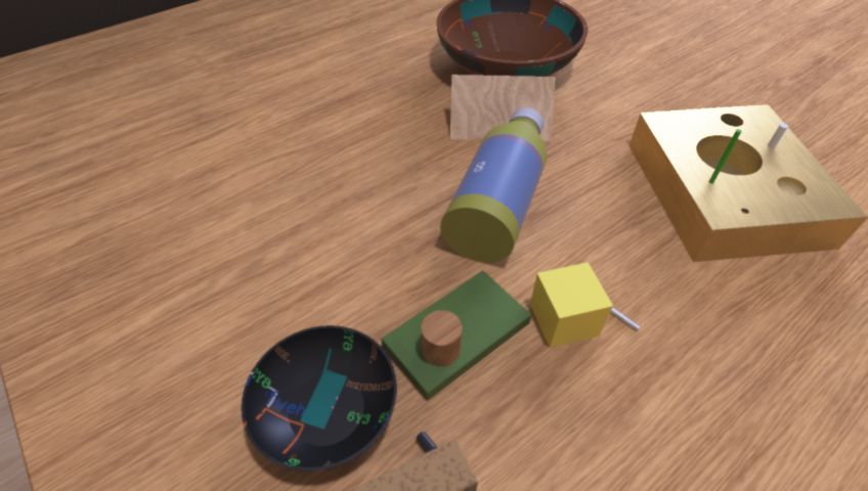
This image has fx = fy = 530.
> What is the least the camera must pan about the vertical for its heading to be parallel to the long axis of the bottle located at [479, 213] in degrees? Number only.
21
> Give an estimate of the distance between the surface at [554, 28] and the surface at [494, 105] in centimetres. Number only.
16.4
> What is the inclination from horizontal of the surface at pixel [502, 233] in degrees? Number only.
90
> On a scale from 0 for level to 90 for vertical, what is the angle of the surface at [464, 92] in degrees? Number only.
51
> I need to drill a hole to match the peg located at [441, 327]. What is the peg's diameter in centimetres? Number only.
2.5
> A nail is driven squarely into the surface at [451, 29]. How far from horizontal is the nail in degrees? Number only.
34
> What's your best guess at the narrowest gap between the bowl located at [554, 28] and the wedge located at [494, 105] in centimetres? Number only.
1.4
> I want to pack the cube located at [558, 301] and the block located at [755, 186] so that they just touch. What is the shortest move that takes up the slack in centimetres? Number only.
10.1
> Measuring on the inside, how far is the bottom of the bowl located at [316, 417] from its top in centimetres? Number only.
2.4
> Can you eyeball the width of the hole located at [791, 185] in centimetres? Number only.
2.1
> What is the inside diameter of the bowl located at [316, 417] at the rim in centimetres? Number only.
8.7
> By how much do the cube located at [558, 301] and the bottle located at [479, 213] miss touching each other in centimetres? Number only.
3.3
